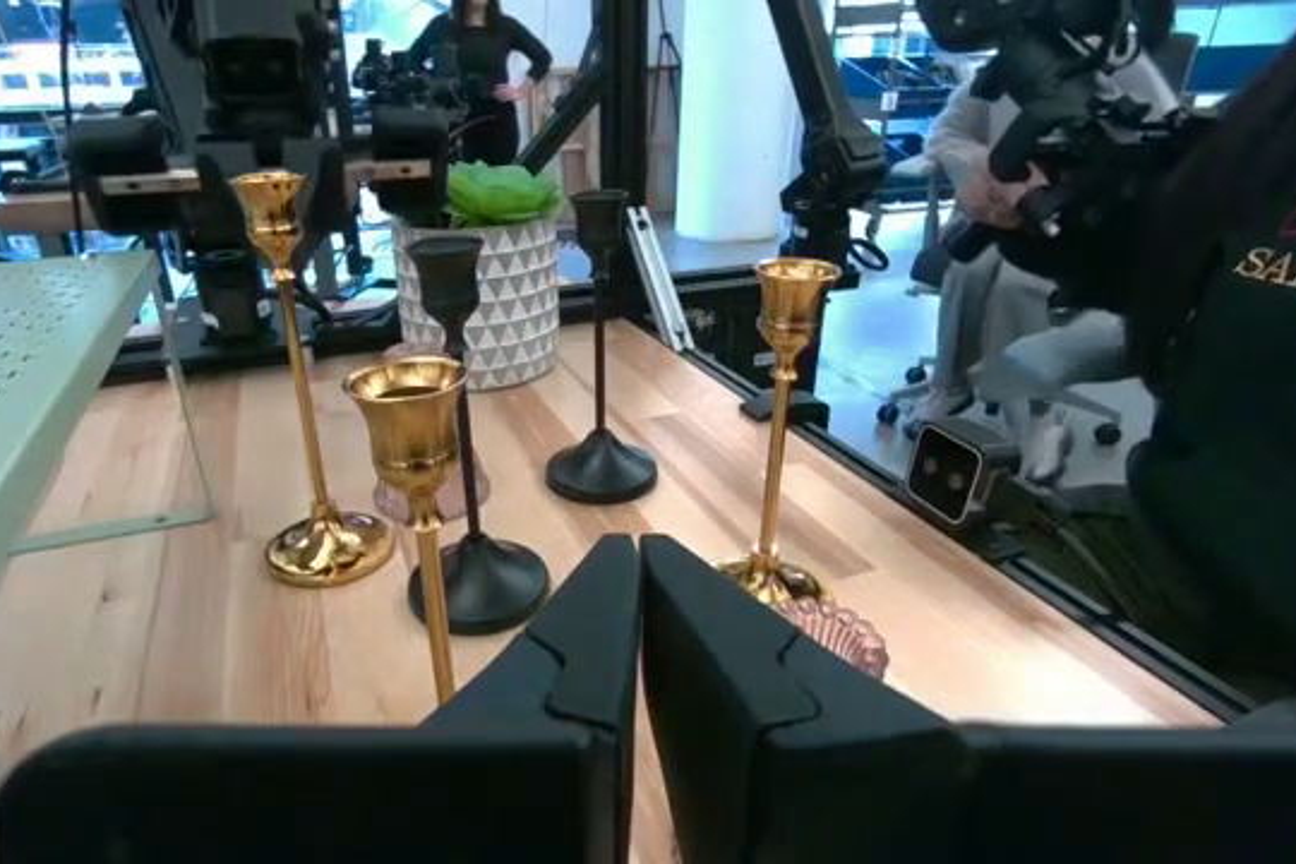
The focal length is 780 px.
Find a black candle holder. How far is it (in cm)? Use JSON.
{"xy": [603, 471], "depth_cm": 46.8}
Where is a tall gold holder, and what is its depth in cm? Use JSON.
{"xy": [332, 548], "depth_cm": 40.5}
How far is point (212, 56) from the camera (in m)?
0.37
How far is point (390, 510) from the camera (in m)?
0.46
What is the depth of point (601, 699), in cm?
6.2
